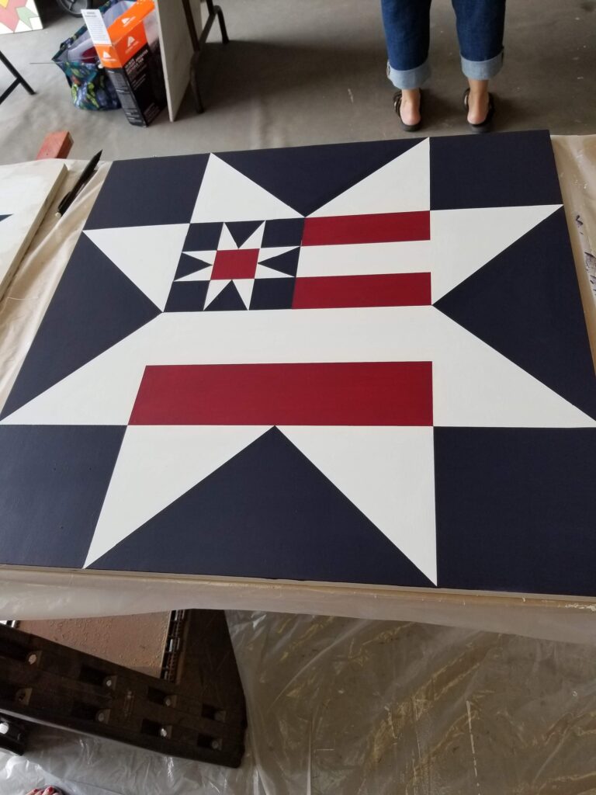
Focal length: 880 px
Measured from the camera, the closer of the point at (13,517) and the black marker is the point at (13,517).
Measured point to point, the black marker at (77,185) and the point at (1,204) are 12.0 centimeters apart.
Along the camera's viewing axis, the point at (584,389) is 100.5 centimeters out.
